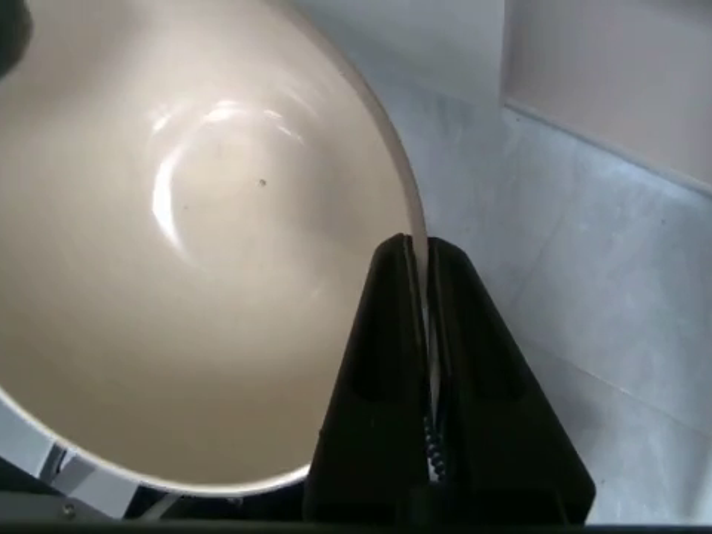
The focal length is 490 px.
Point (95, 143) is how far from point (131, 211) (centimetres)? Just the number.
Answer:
2.7
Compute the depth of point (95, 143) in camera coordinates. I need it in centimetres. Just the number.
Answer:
17.5
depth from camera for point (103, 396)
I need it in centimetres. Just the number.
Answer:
16.8
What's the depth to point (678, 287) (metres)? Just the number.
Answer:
0.585
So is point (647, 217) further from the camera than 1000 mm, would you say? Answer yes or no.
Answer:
No.
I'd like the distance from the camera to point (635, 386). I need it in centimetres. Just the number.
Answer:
59.5
